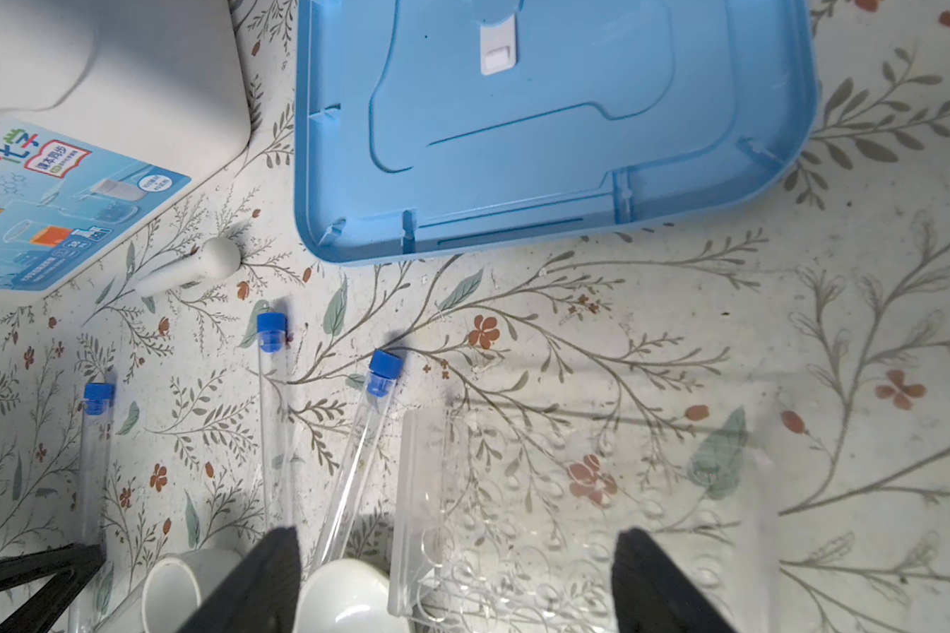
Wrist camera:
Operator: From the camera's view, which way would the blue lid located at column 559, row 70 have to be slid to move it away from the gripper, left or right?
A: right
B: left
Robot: A
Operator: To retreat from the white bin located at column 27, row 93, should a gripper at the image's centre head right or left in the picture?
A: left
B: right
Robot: B
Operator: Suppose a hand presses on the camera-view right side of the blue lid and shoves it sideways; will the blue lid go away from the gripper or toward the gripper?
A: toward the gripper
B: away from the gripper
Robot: A
